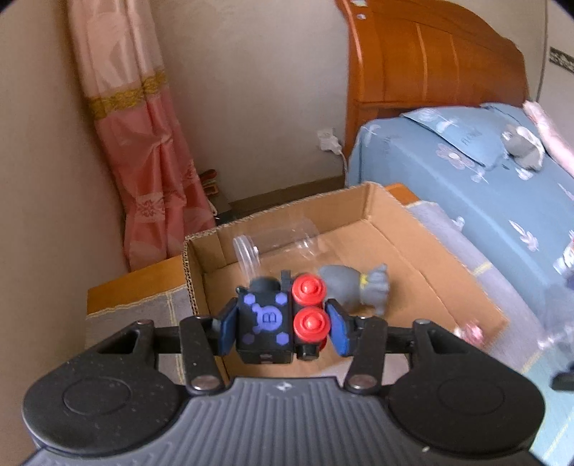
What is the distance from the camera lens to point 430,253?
26.5 cm

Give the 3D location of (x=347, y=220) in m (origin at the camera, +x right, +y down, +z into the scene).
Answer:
(0.087, -0.028, 0.358)

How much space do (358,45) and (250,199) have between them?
0.83 m

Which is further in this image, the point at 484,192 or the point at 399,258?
the point at 484,192

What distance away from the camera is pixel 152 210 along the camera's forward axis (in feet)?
2.18

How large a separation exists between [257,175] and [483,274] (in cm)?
102.0

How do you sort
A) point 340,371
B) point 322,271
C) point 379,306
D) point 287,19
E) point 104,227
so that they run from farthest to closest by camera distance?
point 287,19 > point 104,227 > point 322,271 > point 379,306 > point 340,371

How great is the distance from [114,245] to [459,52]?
5.387 feet

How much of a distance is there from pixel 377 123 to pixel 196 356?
105.5cm

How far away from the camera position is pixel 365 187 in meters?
0.34

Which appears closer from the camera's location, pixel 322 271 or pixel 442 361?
pixel 442 361

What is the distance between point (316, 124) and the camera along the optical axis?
1106 millimetres

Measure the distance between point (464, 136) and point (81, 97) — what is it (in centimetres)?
120.9

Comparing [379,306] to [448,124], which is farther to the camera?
[448,124]

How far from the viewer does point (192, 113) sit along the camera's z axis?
87.8cm

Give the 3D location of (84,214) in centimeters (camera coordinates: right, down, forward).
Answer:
(-42.6, -5.5, 45.2)

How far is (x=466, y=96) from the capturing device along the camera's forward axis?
3.281 ft

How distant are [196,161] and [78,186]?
614 mm

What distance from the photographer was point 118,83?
44.7 cm

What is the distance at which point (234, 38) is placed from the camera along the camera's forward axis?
743 millimetres

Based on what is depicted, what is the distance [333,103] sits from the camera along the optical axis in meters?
1.06

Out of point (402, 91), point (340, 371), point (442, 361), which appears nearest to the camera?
point (442, 361)

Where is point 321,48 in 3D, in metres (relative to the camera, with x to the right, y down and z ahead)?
(0.148, -0.772, 0.862)
